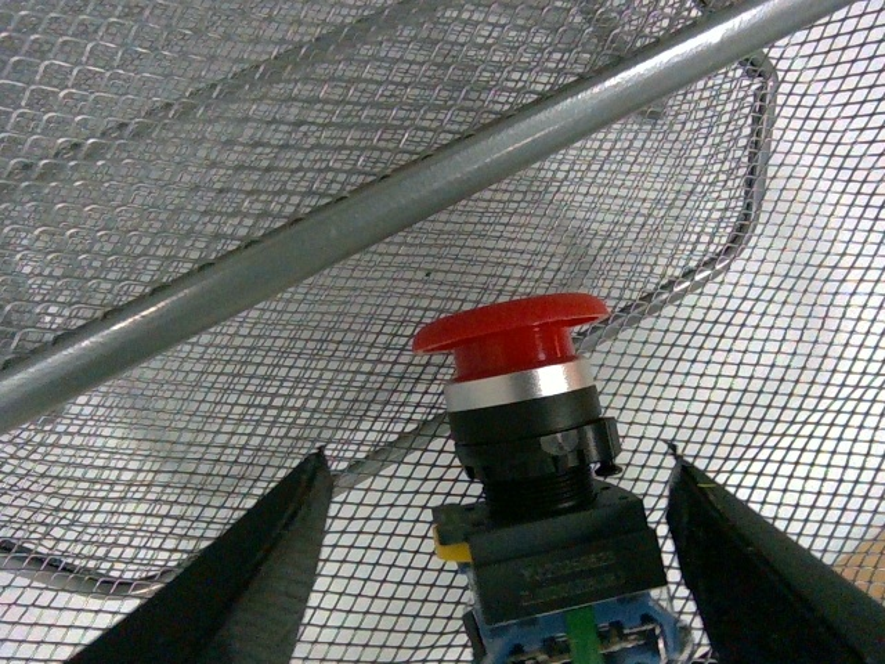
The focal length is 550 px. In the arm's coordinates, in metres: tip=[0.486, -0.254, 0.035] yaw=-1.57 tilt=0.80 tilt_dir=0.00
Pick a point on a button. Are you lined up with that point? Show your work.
Button: pixel (519, 334)
Going straight down, the gripper lands at: (490, 456)
Gap right in the picture ≈ 0.005 m
Gap up in the picture ≈ 0.021 m
Picture right, in the arm's axes = (cos(yaw), sin(yaw)) = (cos(-1.57), sin(-1.57)) = (0.001, -1.000)
Picture up, in the arm's axes = (-sin(yaw), cos(yaw)) = (1.000, 0.001)
Move = gap right × picture right + gap up × picture up = 0.005 × (0.001, -1.000) + 0.021 × (1.000, 0.001) = (0.021, -0.005) m
New position = tip + move = (0.486, -0.254) + (0.021, -0.005) = (0.507, -0.259) m
Distance to move = √(0.021² + (-0.005)²) = 0.022 m
Lined up (within 0.02 m)? 0.022 ≥ 0.02, so no
